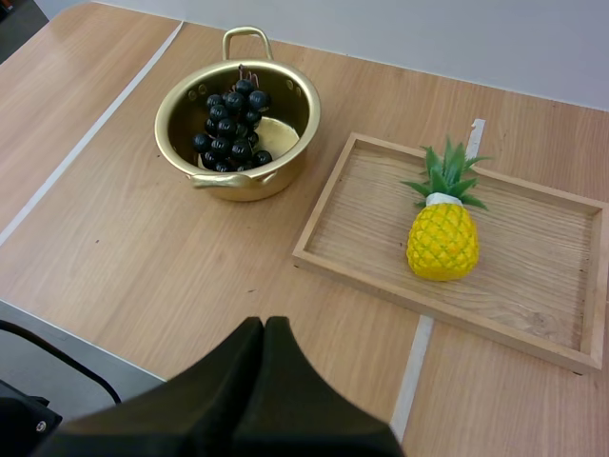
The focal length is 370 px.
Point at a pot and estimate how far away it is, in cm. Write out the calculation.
Pixel: (286, 130)
Opposite edges: (192, 73), (295, 176)
Size in the image = √((295 − 192)² + (176 − 73)²) = 146 px
True size ≈ 15.9 cm
Depth = focal length × true size ÷ size in the image = 370 × 15.9 ÷ 146 = 40.3 cm
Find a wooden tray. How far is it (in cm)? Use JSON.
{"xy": [534, 295], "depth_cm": 32.2}
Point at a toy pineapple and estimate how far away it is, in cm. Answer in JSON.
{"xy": [442, 238], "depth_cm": 29.1}
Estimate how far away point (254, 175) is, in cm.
32.4
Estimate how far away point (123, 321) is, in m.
0.34
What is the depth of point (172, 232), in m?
0.39
